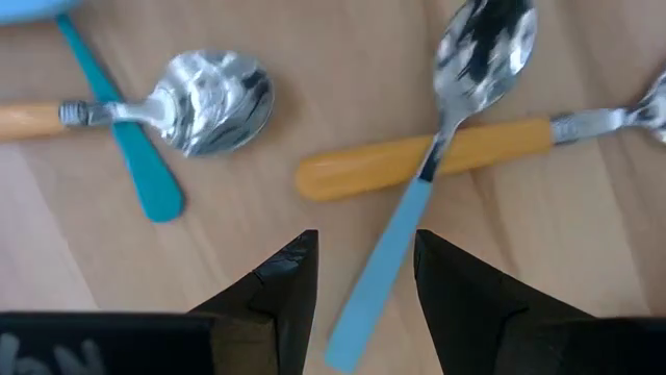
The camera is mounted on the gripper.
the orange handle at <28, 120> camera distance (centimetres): 14
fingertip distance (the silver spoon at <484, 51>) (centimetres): 7
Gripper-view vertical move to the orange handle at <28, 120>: up
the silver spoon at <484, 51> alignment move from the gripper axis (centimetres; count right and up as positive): (4, 6)
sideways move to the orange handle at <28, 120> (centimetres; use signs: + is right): -14
